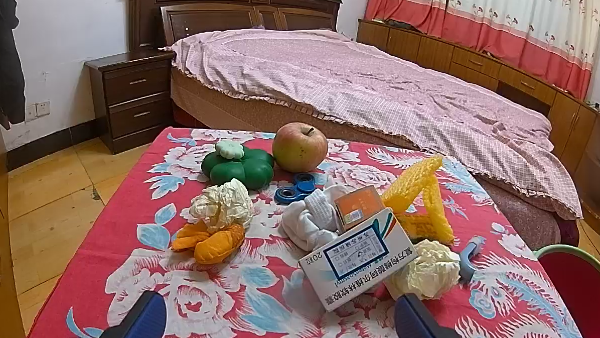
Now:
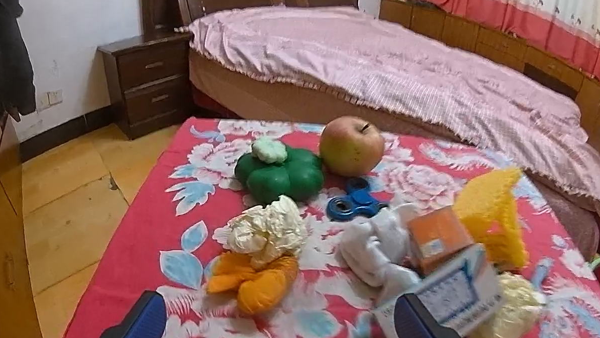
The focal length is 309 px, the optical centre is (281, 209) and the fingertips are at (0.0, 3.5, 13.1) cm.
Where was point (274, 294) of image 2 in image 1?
[222, 248]
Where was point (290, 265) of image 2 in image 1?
[237, 229]
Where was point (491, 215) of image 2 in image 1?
[410, 193]
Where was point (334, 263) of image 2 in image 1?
[276, 234]
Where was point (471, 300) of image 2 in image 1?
[382, 252]
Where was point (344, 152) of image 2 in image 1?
[291, 150]
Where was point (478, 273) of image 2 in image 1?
[387, 231]
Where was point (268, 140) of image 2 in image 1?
[229, 141]
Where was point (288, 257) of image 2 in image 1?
[236, 224]
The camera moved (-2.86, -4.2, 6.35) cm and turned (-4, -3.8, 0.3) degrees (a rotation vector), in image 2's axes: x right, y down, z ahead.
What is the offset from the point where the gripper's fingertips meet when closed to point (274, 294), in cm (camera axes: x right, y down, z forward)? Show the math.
In image 1: (222, 248)
Lens distortion: small
With the camera's turn undone = (222, 248) rotated by (4, 3.8, -0.3) degrees = (243, 226)
Shift in y = 226 - 294 = -68 px
Pixels from centre = 226 - 209 = 17 px
Depth = (focal length * move down - pixels from centre * move ahead) / shift = (309 * (-4.2) - 17 * 6.35) / (-68) = (-1297.8 - 107.95) / (-68) = -1405.75 / (-68) = 20.7 cm
Right of the camera = (x - centre x) * depth / focal length = (274 - 281) * 20.7 / 309 = -0.5 cm
Down from the camera = (y - centre y) * depth / focal length = (294 - 209) * 20.7 / 309 = 5.7 cm
Offset = (right, down, depth) - fingertips = (-0.5, 5.7, 20.7) - (0.0, 3.5, 13.1) = (-0.5, 2.2, 7.6) cm
Between the fingers? no
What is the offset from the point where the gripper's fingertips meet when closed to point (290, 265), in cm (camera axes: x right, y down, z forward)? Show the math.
In image 1: (237, 229)
Lens distortion: small
With the camera's turn undone = (237, 229) rotated by (4, 3.8, -0.3) degrees = (258, 208)
Shift in y = 208 - 265 = -57 px
Pixels from centre = 208 - 209 = -1 px
Depth = (focal length * move down - pixels from centre * move ahead) / shift = (309 * (-4.2) - (-1) * 6.35) / (-57) = (-1297.8 - (-6.35)) / (-57) = -1291.45 / (-57) = 22.7 cm
Right of the camera = (x - centre x) * depth / focal length = (290 - 281) * 22.7 / 309 = 0.7 cm
Down from the camera = (y - centre y) * depth / focal length = (265 - 209) * 22.7 / 309 = 4.1 cm
Offset = (right, down, depth) - fingertips = (0.7, 4.1, 22.7) - (0.0, 3.5, 13.1) = (0.7, 0.6, 9.6) cm
Between the fingers? no
